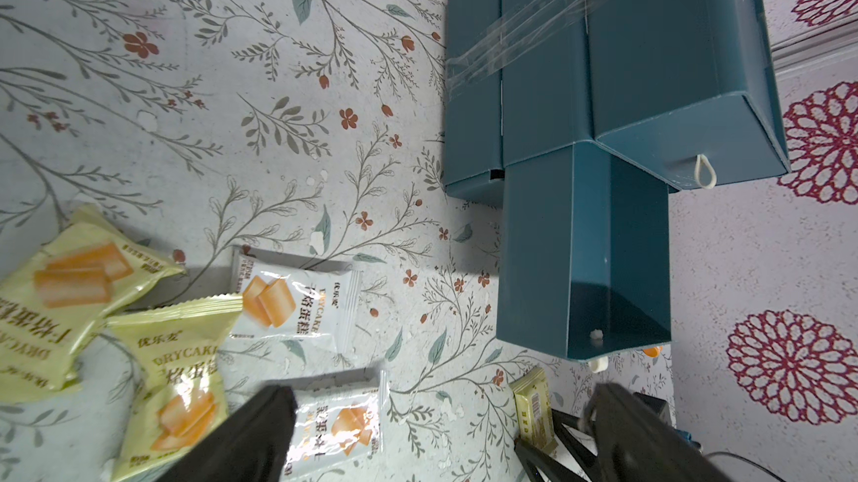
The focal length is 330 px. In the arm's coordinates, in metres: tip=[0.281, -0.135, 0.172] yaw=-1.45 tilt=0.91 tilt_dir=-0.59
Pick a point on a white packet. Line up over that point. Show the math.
White packet: pixel (301, 304)
Going straight down, the gripper lands at: (296, 335)
Gap right in the picture: about 0.001 m
Gap up in the picture: about 0.018 m
Picture right, in the arm's axes = (cos(yaw), sin(yaw)) = (cos(-1.45), sin(-1.45)) = (0.121, -0.993)
Picture up, in the arm's axes = (-sin(yaw), cos(yaw)) = (0.993, 0.121)
Move = gap right * picture right + gap up * picture up = 0.001 * (0.121, -0.993) + 0.018 * (0.993, 0.121) = (0.018, 0.001) m
New position = tip + move = (0.281, -0.135) + (0.018, 0.001) = (0.299, -0.134) m
Length of the move = sqrt(0.018^2 + 0.001^2) = 0.018 m
Already lined up (within 0.02 m)? 0.018 < 0.02, so yes
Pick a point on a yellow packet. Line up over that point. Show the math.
Yellow packet: pixel (90, 271)
Going straight down, the gripper lands at: (296, 335)
Gap right in the picture: about -0.094 m
Gap up in the picture: about 0.037 m
Picture right, in the arm's axes = (cos(yaw), sin(yaw)) = (cos(-1.45), sin(-1.45)) = (0.121, -0.993)
Picture up, in the arm's axes = (-sin(yaw), cos(yaw)) = (0.993, 0.121)
Move = gap right * picture right + gap up * picture up = -0.094 * (0.121, -0.993) + 0.037 * (0.993, 0.121) = (0.025, 0.098) m
New position = tip + move = (0.281, -0.135) + (0.025, 0.098) = (0.306, -0.037) m
Length of the move = sqrt(0.025^2 + 0.098^2) = 0.101 m
Already lined up (within 0.02 m)? 0.101 >= 0.02, so no
